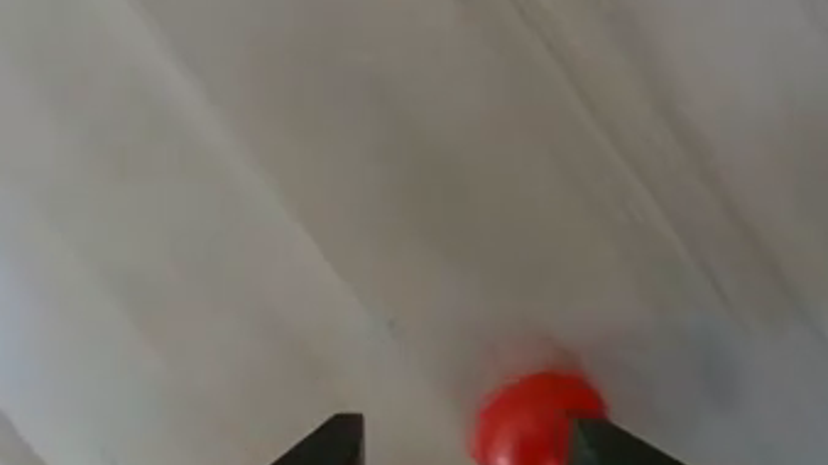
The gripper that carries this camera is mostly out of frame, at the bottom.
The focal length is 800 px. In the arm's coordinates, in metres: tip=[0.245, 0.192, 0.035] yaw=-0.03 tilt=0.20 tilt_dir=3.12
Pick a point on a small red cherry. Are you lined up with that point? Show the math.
Small red cherry: pixel (537, 434)
Going straight down, the gripper lands at: (508, 346)
Error right in the image: about 0.006 m
Error up in the image: about -0.011 m
Image right, in the arm's axes = (cos(yaw), sin(yaw)) = (cos(-0.03), sin(-0.03)) = (1.000, -0.030)
Image up, in the arm's axes = (-sin(yaw), cos(yaw)) = (0.030, 1.000)
Move = error right * image right + error up * image up = 0.006 * (1.000, -0.030) + (-0.011) * (0.030, 1.000) = (0.006, -0.011) m
Target = tip + move = (0.245, 0.192) + (0.006, -0.011) = (0.251, 0.181) m
Length of the move = sqrt(0.006^2 + (-0.011)^2) = 0.013 m
Lined up (within 0.02 m)? 0.013 < 0.02, so yes
